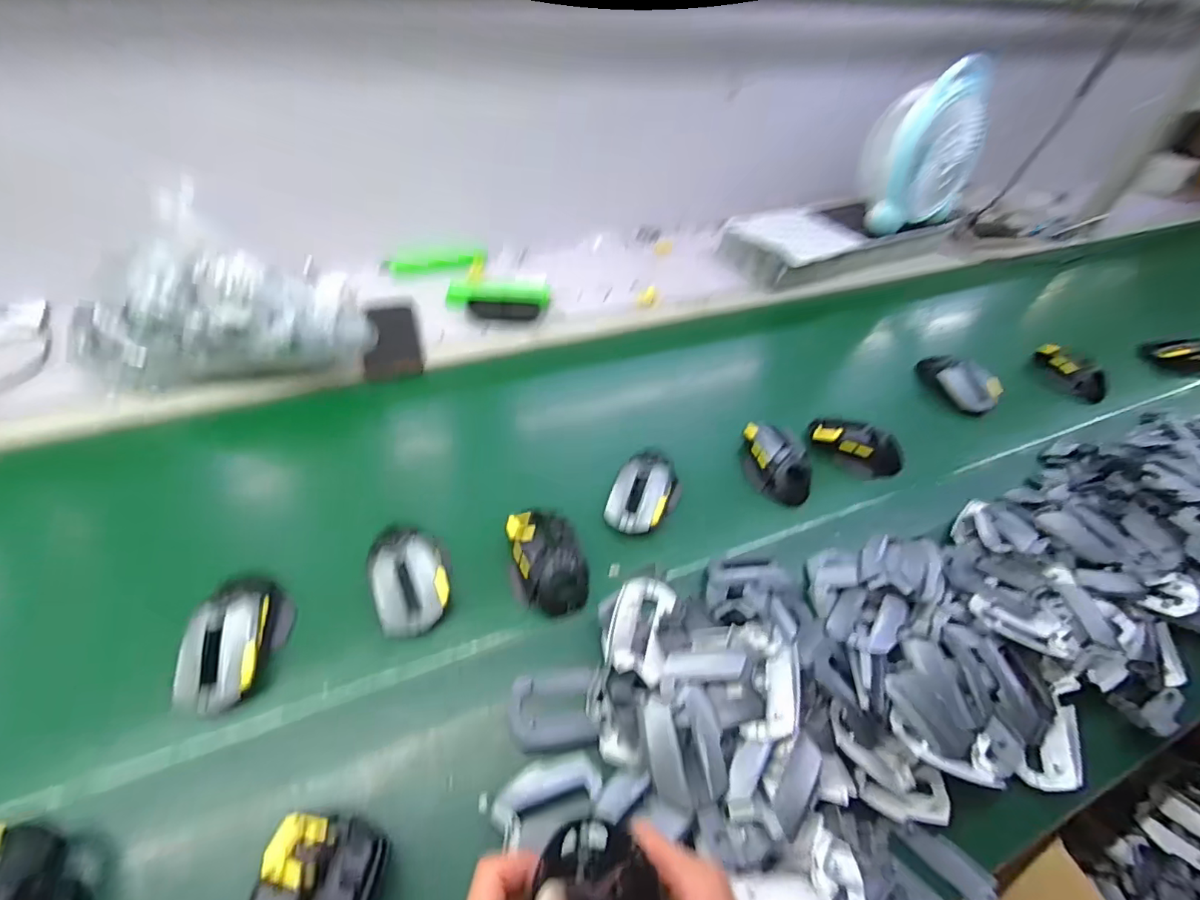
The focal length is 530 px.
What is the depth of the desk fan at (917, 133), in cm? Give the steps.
Edges: (968, 54), (890, 234)
Actual size ≈ 35.0 cm
Size in the image = √((968 - 890)² + (234 - 54)²) = 196 px
Depth = focal length × actual size / size in the image = 530 × 35.0 / 196 = 94.6 cm
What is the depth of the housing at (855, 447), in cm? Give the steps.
Edges: (810, 423), (902, 469)
Actual size ≈ 13.1 cm
Size in the image = √((902 - 810)² + (469 - 423)²) = 103 px
Depth = focal length × actual size / size in the image = 530 × 13.1 / 103 = 67.4 cm
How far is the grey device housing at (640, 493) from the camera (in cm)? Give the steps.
Edges: (664, 455), (615, 530)
Actual size ≈ 9.9 cm
Size in the image = √((664 - 615)² + (530 - 455)²) = 90 px
Depth = focal length × actual size / size in the image = 530 × 9.9 / 90 = 58.3 cm
